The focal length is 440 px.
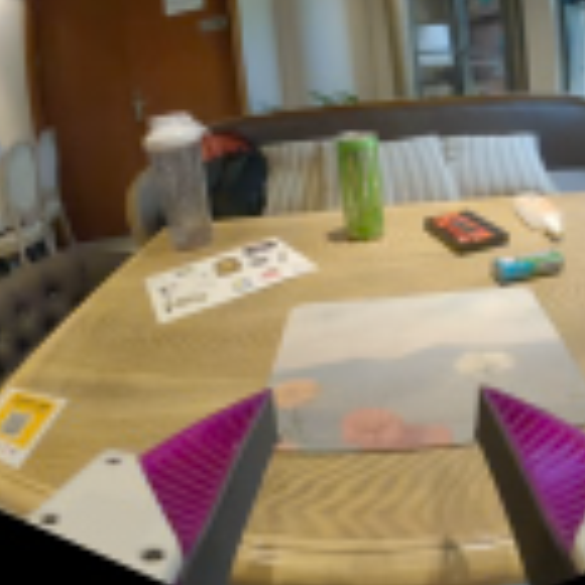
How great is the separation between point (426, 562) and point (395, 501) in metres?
0.05

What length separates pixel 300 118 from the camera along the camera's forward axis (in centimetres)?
164.8

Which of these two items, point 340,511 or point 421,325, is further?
point 421,325

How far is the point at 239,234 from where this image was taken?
741 millimetres

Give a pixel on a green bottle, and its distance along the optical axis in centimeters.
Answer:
(360,184), 59.3 centimeters

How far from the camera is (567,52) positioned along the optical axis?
1.87 metres

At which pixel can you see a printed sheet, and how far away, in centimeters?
[229,274], 59.6 centimeters

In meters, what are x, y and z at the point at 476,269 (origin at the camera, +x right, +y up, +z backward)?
(0.219, 0.023, -0.497)

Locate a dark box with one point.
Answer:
(466, 234)

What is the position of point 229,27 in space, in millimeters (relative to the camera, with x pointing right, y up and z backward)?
(-522, 1858, -2745)

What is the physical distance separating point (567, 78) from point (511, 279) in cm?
229.5

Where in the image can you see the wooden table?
(153,355)

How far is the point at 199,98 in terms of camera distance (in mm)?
2982

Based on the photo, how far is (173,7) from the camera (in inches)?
105.80

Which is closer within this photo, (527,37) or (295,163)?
(295,163)

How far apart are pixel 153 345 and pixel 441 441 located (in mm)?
313

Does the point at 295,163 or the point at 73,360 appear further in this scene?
the point at 295,163

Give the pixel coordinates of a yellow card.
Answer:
(12,426)

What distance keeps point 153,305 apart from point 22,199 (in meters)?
2.39

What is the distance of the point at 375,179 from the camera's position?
0.59 m

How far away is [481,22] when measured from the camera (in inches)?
90.08

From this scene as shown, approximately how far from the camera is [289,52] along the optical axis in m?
2.71
